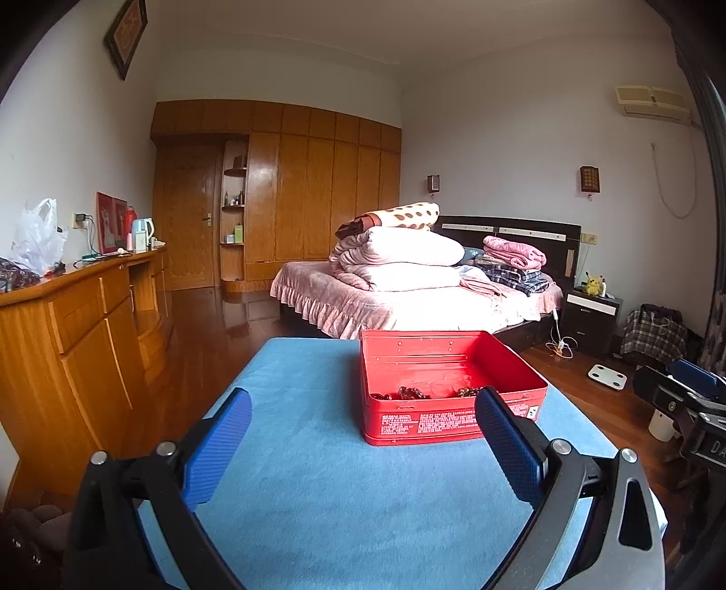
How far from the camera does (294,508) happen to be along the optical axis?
0.21m

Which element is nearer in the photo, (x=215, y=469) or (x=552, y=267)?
(x=215, y=469)

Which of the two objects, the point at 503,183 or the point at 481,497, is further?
the point at 503,183

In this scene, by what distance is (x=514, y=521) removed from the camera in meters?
0.18

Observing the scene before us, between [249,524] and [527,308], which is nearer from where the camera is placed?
[249,524]

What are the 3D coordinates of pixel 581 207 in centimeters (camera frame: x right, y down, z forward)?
(199.4, -93.0, 183.0)

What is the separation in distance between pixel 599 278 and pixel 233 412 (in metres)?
2.44

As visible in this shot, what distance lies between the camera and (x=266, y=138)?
112.91 inches

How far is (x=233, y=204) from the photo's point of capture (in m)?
3.05

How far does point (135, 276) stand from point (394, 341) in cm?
175.8

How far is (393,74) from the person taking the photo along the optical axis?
3132mm

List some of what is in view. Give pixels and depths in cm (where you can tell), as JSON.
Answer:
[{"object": "bed", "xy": [409, 300], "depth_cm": 124.7}, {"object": "red tin box", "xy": [447, 420], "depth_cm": 29.5}, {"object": "wooden wardrobe wall", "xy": [309, 191], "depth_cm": 335.9}, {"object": "wooden sideboard", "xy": [77, 327]}]

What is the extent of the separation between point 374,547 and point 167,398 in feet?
4.54

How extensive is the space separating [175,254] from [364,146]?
120.24 inches

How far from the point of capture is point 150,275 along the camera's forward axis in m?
1.44

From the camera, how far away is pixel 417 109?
3383mm

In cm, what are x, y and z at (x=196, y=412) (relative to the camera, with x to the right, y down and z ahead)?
(-76.9, 47.6, 105.7)

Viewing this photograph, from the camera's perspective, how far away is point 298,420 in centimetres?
34.4
